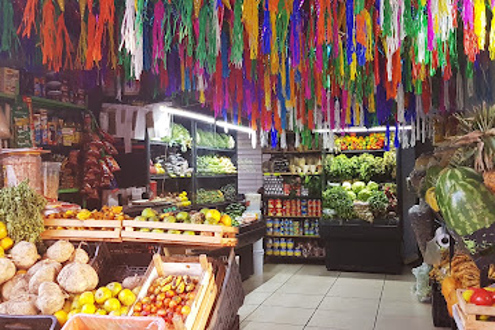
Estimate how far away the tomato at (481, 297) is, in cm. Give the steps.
Endpoints: (470, 298), (493, 298)
Physical span ≈ 10.0 cm
Span in pixels = 493 - 470 = 23 px
Focal length ≈ 450 px
Distance from the camera = focal length × physical span / span in pixels = 450 × 10.0 / 23 = 195.7 cm
